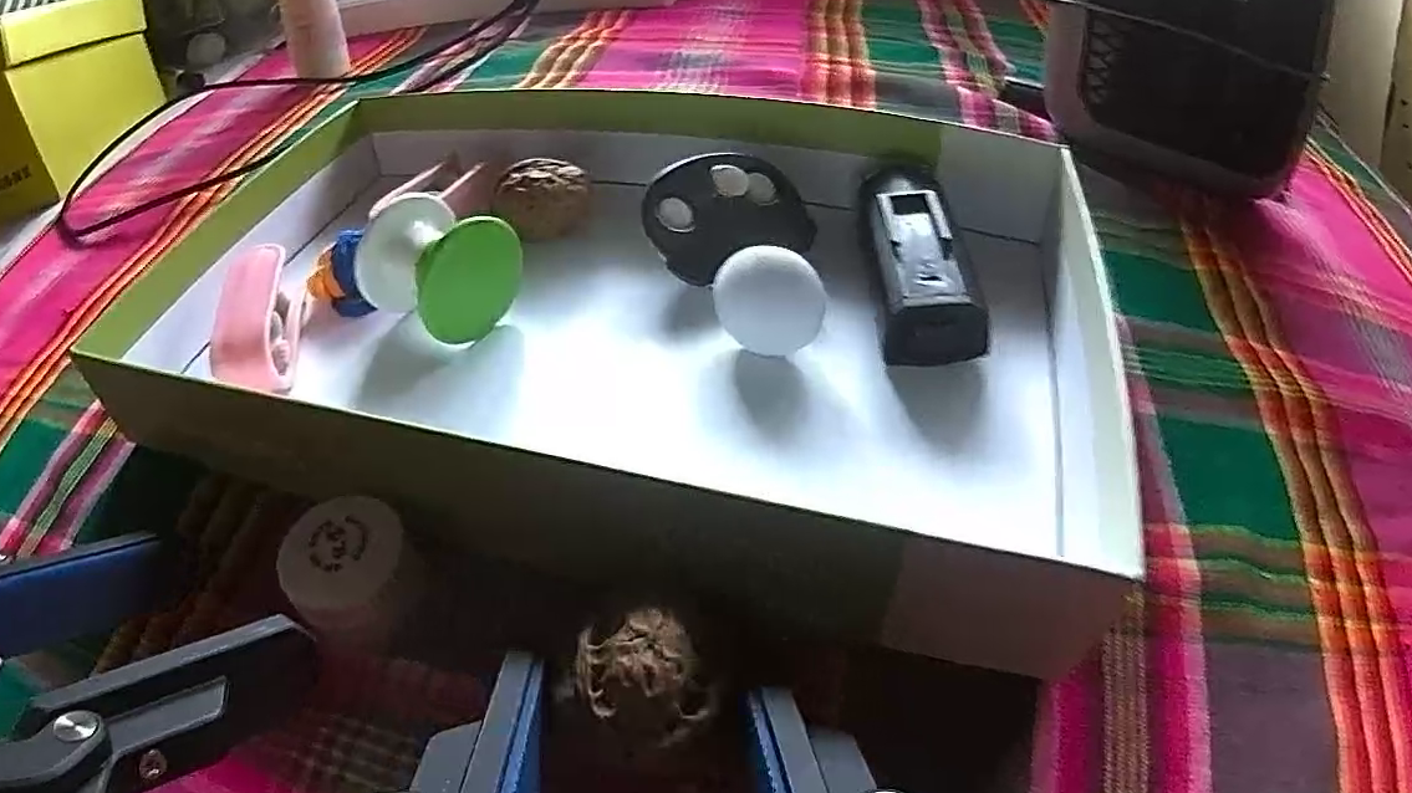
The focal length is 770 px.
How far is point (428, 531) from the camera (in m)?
0.154
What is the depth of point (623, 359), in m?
0.184
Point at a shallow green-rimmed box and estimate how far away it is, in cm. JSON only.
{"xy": [524, 451], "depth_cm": 12.0}
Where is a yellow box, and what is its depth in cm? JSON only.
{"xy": [13, 142], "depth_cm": 31.2}
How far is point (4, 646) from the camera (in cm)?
11.2
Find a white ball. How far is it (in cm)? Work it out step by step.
Position in the image: (765, 288)
Endpoints: (729, 258), (811, 341)
Apparent size = √((811 - 729)² + (341 - 258)²) = 117 px
True size ≈ 2.7 cm
Distance from the camera = focal length × true size / apparent size = 770 × 2.7 / 117 = 17.8 cm
